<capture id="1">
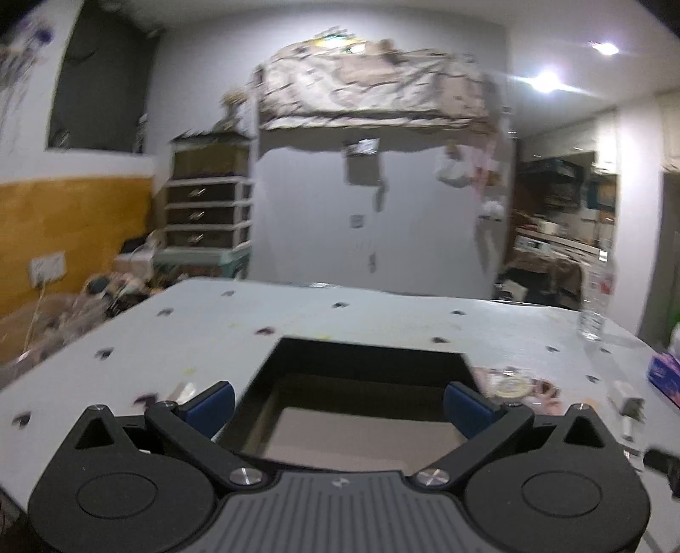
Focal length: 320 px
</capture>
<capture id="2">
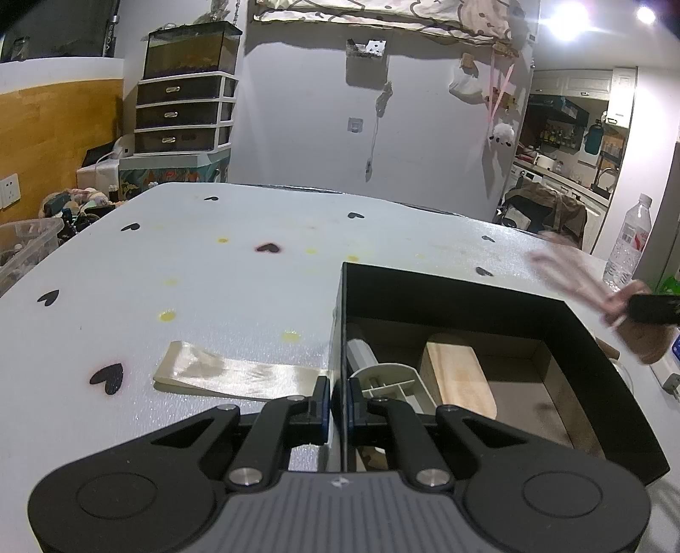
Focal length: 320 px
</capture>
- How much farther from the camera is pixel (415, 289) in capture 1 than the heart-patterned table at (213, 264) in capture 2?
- 1.038 m
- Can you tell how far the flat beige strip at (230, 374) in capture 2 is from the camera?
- 0.197 m
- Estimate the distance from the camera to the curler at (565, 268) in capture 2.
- 0.504 m
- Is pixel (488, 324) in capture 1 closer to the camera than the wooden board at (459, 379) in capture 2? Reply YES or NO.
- NO
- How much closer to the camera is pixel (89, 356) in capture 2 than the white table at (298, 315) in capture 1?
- 0.396 m
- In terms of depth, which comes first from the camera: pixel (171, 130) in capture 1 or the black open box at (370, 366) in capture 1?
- The black open box at (370, 366) in capture 1
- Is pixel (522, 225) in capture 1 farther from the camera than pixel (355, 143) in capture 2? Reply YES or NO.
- YES
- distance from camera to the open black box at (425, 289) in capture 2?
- 0.218 m
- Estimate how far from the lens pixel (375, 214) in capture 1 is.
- 1.279 m
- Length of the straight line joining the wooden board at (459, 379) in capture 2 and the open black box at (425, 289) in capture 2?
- 0.067 m
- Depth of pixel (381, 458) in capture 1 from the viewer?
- 0.256 m
